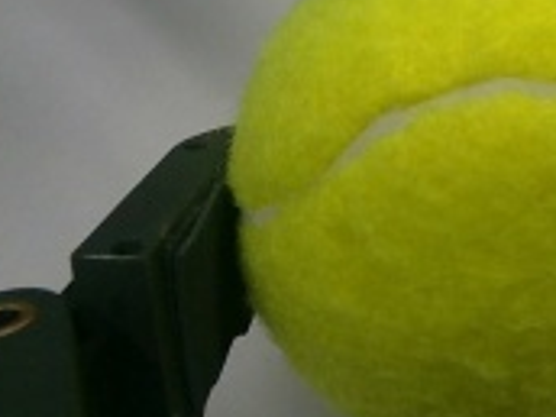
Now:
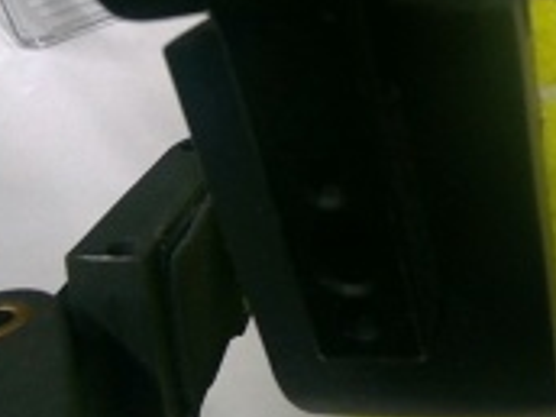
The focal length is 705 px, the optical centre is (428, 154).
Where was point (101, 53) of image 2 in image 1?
out of view
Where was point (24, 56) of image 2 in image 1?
out of view
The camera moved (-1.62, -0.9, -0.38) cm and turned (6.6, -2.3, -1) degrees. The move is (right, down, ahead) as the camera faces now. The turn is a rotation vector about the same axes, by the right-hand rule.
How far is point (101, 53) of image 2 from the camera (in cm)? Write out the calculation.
In image 1: out of view, so can't triangulate
Depth ~ 24.0 cm
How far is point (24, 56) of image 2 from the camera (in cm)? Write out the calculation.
In image 1: out of view, so can't triangulate
Depth ~ 23.9 cm
